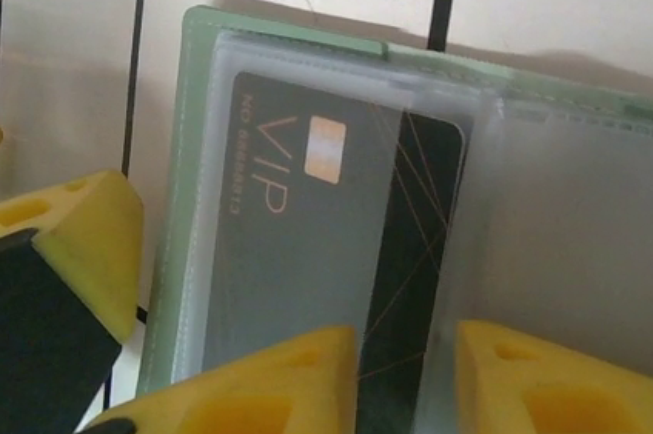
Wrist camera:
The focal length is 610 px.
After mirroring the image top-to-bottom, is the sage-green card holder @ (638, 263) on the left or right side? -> Right
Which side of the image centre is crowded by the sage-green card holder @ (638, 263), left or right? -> Right
